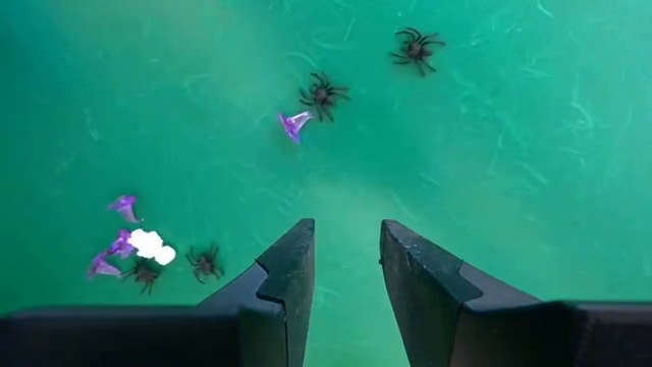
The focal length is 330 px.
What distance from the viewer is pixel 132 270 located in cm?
26.5

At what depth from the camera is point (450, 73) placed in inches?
8.63

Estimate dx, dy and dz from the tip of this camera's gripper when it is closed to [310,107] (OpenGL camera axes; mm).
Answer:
(-20, 71, -121)

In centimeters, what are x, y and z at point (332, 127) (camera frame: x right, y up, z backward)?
(0.6, 3.8, -23.2)

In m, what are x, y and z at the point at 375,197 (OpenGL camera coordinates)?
(0.037, -0.010, -0.239)

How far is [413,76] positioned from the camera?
221mm

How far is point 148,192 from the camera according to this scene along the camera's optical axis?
252 millimetres

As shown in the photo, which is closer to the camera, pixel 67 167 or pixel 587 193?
pixel 587 193

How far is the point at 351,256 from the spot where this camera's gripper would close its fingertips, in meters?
0.144

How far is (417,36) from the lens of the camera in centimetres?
21.6

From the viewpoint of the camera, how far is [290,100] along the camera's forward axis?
23.1 cm

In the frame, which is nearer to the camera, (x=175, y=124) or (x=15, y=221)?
(x=175, y=124)

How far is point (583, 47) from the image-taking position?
0.209 metres

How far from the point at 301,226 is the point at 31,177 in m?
0.275

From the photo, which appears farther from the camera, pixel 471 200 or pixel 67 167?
pixel 67 167

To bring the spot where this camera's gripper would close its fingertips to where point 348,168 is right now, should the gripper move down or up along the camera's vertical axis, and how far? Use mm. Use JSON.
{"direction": "up", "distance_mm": 29}

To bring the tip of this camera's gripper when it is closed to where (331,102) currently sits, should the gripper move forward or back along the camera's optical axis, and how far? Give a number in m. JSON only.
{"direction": "forward", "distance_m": 0.119}

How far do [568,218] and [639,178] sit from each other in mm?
50

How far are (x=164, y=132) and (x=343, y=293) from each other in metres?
0.180

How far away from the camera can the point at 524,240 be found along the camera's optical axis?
0.236 meters

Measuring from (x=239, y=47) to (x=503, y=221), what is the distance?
0.726 feet

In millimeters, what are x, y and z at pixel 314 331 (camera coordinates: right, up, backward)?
(-8, -118, -263)

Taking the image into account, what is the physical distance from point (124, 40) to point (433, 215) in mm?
252

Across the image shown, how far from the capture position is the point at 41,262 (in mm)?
272

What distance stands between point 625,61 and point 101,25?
351 mm
